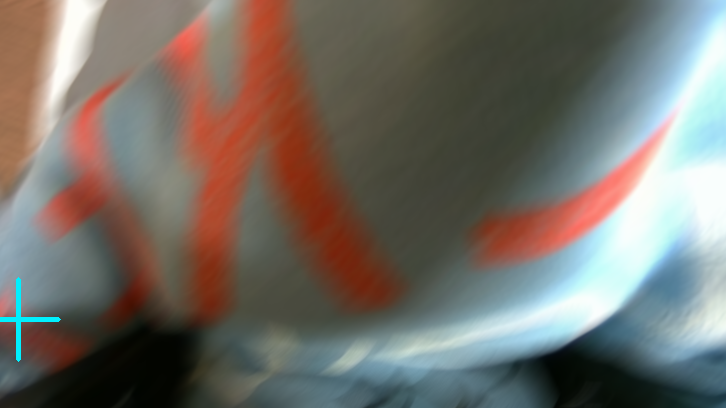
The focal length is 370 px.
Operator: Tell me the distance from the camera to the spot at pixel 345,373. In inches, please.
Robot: The depth is 3.2 in.
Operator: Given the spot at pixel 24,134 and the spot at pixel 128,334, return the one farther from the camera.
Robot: My answer is the spot at pixel 24,134.
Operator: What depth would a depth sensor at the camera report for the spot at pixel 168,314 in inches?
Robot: Approximately 2.9 in.
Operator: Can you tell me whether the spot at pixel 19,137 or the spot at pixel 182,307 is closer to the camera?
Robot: The closer one is the spot at pixel 182,307.
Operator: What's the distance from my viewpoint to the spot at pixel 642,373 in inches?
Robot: Close to 2.6 in.
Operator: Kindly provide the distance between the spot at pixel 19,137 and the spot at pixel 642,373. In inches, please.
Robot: About 8.7 in apart.
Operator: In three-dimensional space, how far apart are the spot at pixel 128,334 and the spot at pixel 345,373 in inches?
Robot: Close to 1.9 in.
